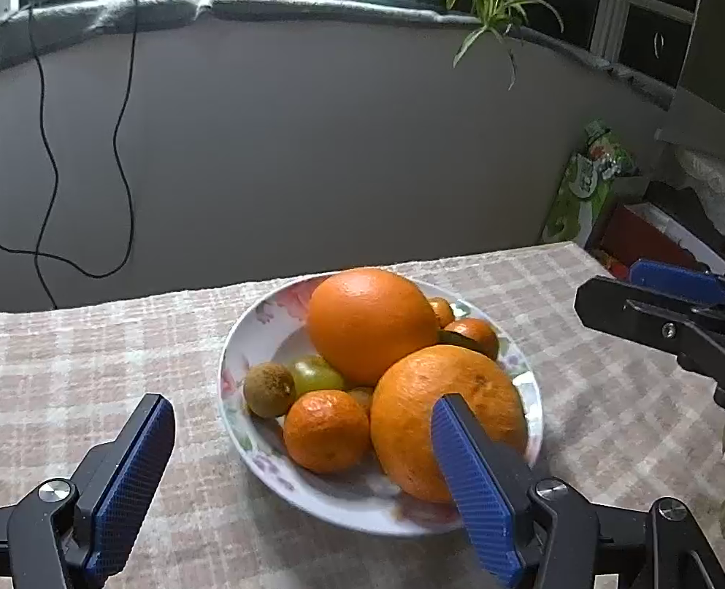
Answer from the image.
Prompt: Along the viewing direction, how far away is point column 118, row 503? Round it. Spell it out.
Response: seven centimetres

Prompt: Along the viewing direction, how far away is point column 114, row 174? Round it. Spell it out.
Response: forty-seven centimetres

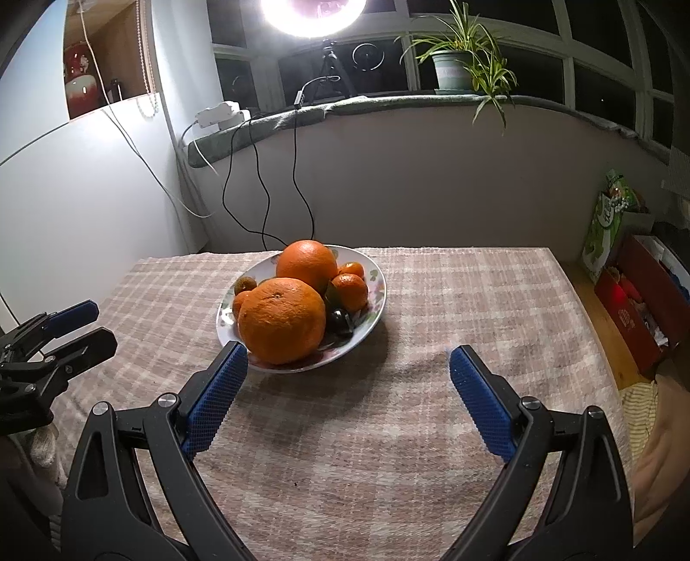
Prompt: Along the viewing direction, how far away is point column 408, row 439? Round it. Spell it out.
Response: sixteen centimetres

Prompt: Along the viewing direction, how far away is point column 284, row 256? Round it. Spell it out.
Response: twenty-six centimetres

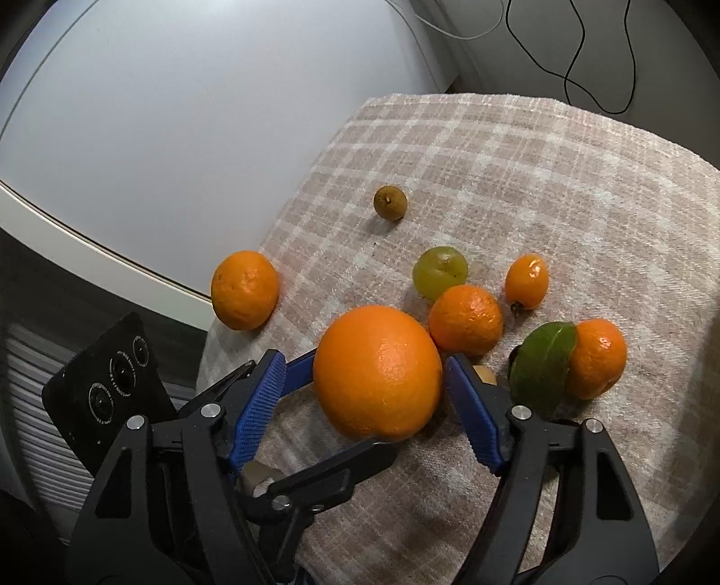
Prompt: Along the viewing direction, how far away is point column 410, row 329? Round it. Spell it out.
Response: twelve centimetres

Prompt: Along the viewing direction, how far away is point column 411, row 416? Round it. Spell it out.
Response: eleven centimetres

